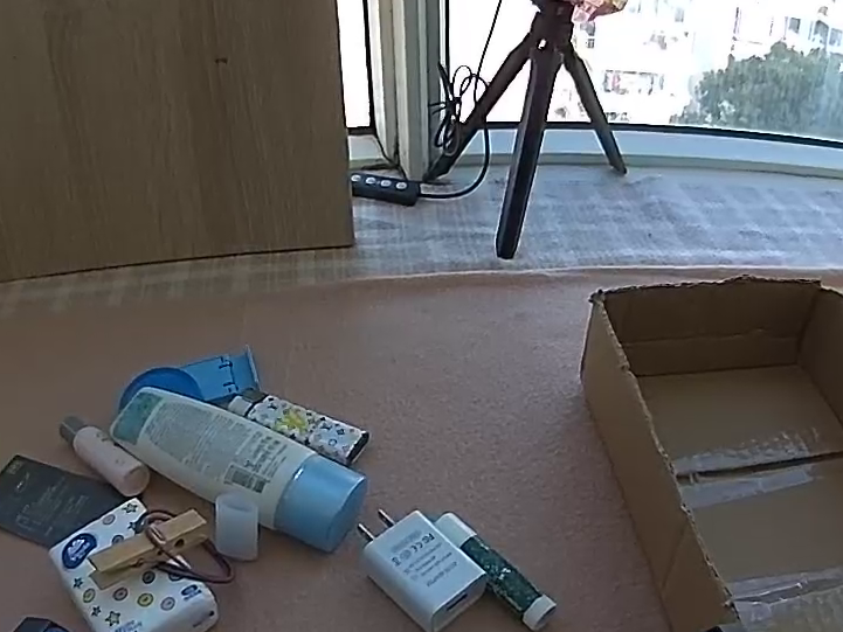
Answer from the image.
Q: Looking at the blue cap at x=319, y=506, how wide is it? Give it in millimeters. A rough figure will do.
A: Roughly 37 millimetres.
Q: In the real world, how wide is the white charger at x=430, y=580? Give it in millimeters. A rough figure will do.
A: Roughly 50 millimetres.
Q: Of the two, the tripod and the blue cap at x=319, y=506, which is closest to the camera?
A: The blue cap.
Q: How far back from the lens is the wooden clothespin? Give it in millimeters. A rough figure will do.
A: Roughly 307 millimetres.
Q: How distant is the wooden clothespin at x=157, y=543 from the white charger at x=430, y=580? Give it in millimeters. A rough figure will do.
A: Roughly 122 millimetres.
